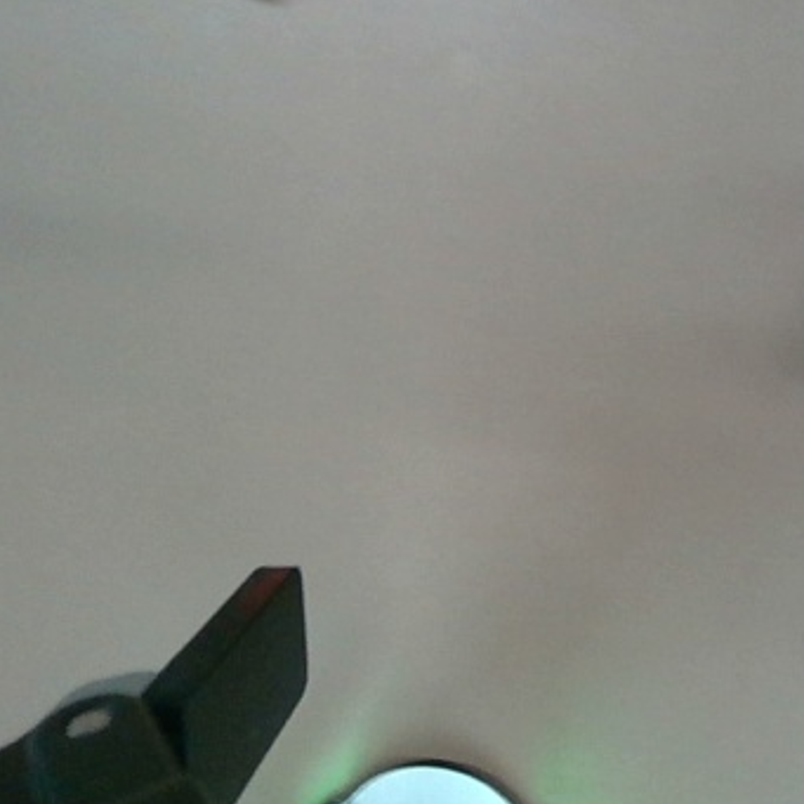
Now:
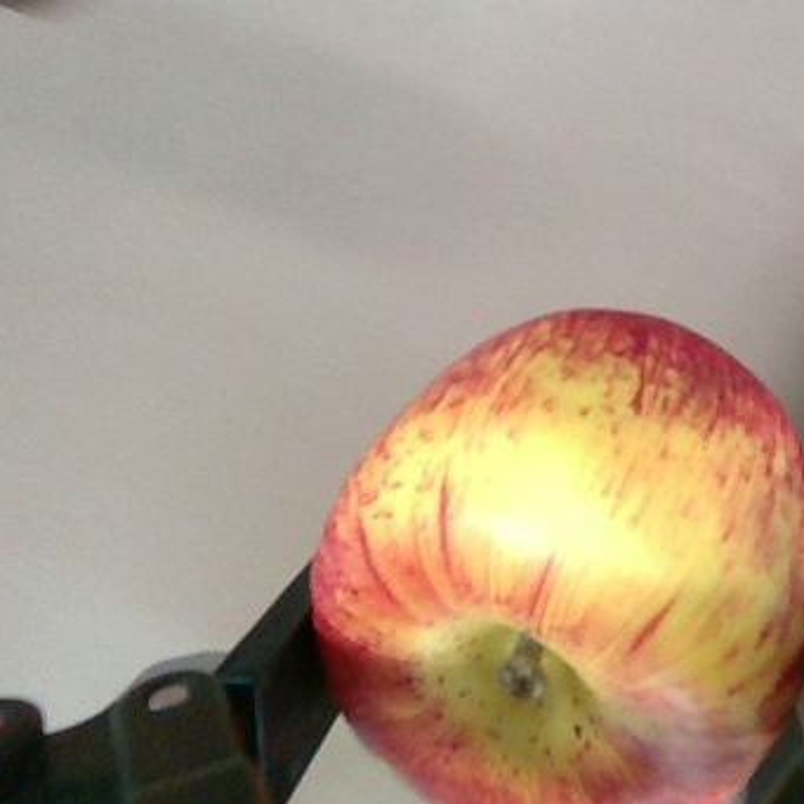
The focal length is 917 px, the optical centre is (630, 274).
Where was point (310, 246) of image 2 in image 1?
[559, 109]
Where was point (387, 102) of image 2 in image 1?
out of view
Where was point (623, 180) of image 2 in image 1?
[771, 1]
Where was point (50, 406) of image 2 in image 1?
[378, 291]
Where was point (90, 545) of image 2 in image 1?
[425, 393]
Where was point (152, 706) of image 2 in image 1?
on the gripper
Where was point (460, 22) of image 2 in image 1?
out of view
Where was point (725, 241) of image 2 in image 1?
out of view
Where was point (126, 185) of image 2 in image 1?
[413, 103]
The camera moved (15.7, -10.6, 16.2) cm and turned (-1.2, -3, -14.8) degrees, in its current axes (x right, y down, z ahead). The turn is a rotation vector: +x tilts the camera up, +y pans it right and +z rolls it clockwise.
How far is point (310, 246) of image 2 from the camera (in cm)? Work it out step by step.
Same point in image 1: (559, 109)
Lens distortion: small
Without the rotation = (559, 109) rotated by (1.2, 3, 14.8) degrees = (653, 83)
Shift in x = 653 - 310 = 343 px
Pixels from centre = 653 - 630 = 23 px
Depth = (focal length * move right - pixels from centre * move ahead) / shift = (917 * 15.7 - 23 * 16.2) / 343 = (14396.9 - 372.6) / 343 = 14024.3 / 343 = 40.9 cm
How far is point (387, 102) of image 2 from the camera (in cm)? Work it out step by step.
Same point in image 1: out of view, so can't triangulate
Depth: about 38.3 cm
